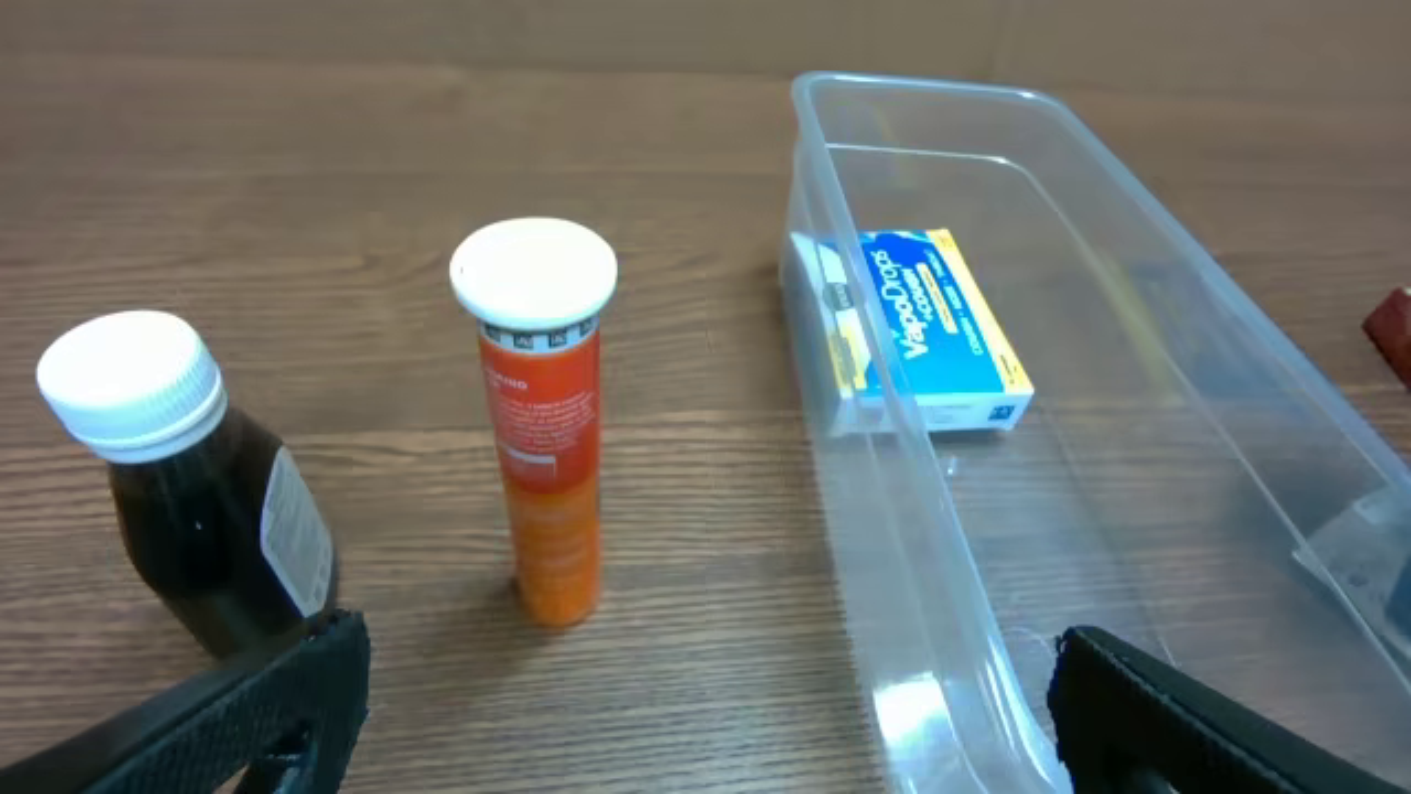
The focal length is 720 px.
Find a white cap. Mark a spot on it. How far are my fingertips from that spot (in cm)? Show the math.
Where the fingertips would meet: at (700, 652), depth ≈ 9.5 cm
White cap: at (128, 373), depth ≈ 14.9 cm
Forward = object depth - fingertip depth = 14.9 - 9.5 = 5.4 cm
Right of the fingertips ≈ -12.1 cm
Down from the fingertips ≈ -3.9 cm
Distance = √(forward² + right² + down²) = √(5.4² + (-12.1)² + (-3.9)²) = 13.8 cm
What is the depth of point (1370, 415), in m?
0.355
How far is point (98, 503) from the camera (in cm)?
25.2
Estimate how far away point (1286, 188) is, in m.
0.528
